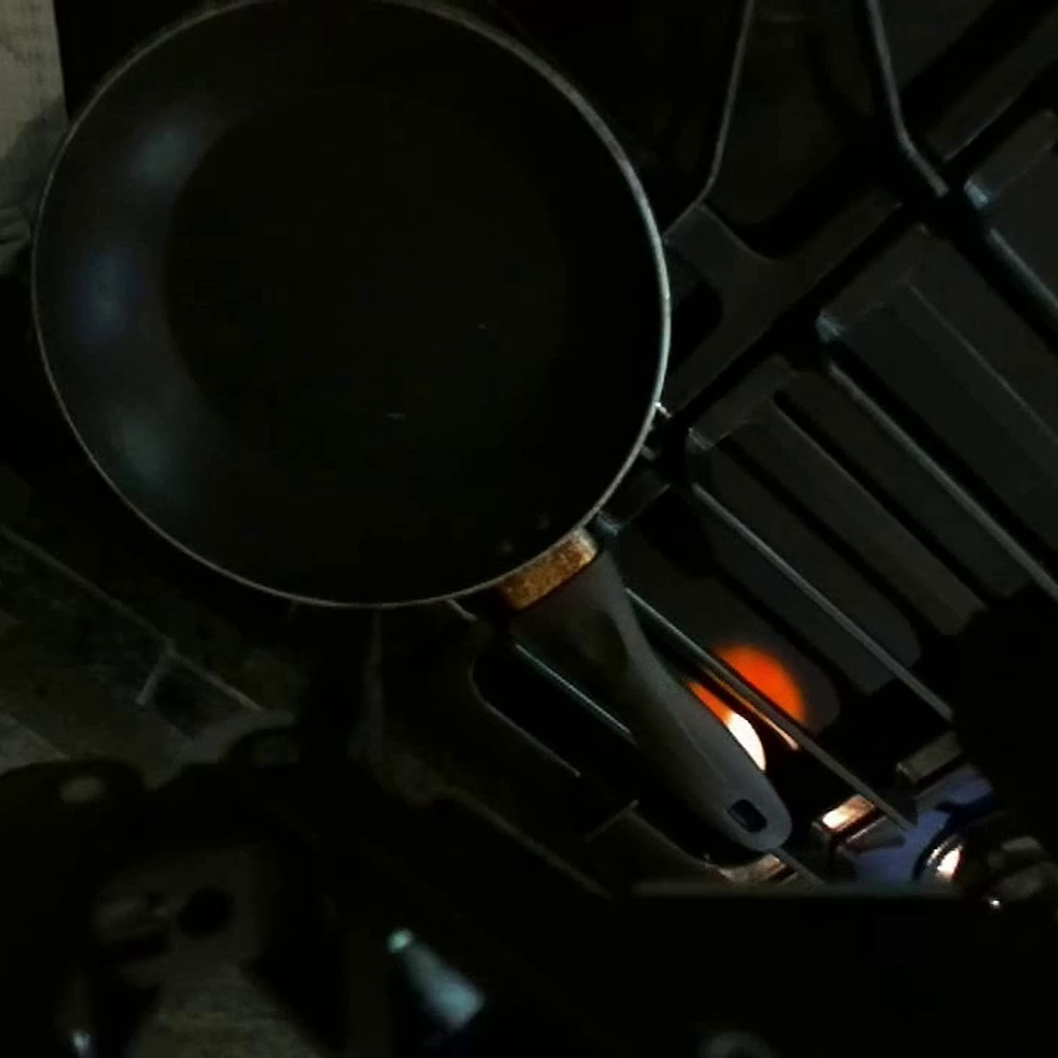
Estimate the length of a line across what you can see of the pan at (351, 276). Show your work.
True size ≈ 19.1 cm
Edges: (363, 605), (612, 137)
Size in the image = sqrt((612 - 363)^2 + (605 - 137)^2) = 530 px
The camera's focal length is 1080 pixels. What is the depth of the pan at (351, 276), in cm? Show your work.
Depth = focal length * true size / size in the image = 1080 * 19.1 / 530 = 38.9 cm
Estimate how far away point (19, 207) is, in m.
0.407
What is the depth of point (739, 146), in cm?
37.9
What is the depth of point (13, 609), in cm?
47.6
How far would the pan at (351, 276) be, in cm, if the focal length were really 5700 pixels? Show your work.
Depth = focal length * true size / size in the image = 5700 * 19.1 / 530 = 205.4 cm
